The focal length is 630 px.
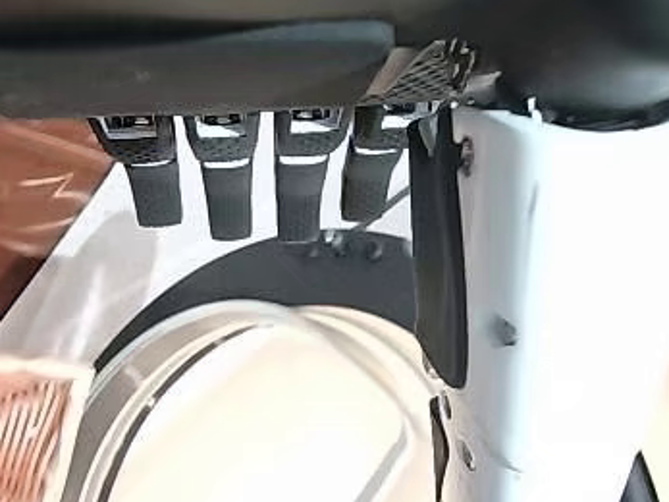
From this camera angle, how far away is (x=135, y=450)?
0.413 meters

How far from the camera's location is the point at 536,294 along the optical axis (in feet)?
0.276

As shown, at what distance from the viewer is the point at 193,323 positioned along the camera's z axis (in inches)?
15.81

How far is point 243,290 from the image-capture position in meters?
0.467

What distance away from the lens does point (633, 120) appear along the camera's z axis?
74mm

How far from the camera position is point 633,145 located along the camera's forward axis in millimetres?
73

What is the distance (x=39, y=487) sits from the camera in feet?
0.978
